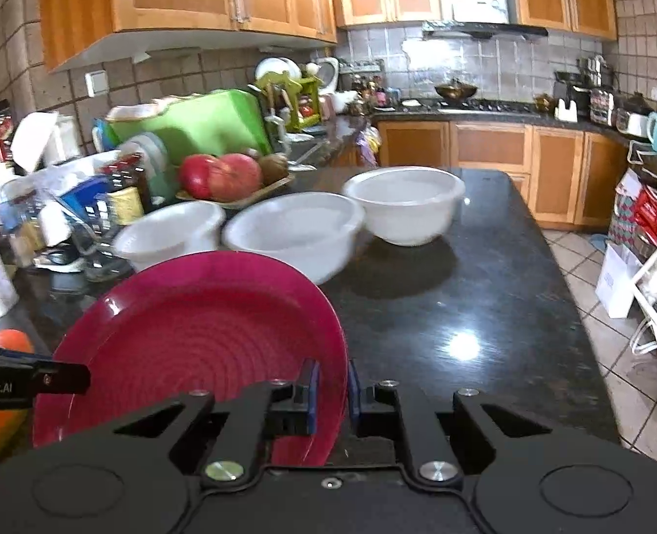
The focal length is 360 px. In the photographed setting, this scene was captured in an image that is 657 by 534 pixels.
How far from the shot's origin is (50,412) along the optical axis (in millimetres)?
133

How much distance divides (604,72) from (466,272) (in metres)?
3.005

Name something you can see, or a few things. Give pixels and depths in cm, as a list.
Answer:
- tiled floor [616, 343]: 141.4 cm

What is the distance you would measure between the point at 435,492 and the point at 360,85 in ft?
9.684

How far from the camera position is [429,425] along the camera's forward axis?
71mm

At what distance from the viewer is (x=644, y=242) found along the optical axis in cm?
145.2

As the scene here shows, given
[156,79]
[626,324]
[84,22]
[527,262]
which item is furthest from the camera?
[626,324]

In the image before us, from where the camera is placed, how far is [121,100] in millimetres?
1060

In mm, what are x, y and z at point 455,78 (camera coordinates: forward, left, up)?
(2594, -1040, 1563)

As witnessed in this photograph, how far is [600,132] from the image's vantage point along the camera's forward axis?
73.06 inches

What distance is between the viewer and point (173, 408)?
0.078 meters

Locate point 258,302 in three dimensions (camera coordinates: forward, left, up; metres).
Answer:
(0.189, 0.037, -0.019)

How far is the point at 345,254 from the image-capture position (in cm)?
33.1

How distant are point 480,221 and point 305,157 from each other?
1109 millimetres

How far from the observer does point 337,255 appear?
1.043ft

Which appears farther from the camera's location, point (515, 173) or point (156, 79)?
point (515, 173)

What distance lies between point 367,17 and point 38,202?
2619 mm

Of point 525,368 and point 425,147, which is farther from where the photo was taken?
point 425,147
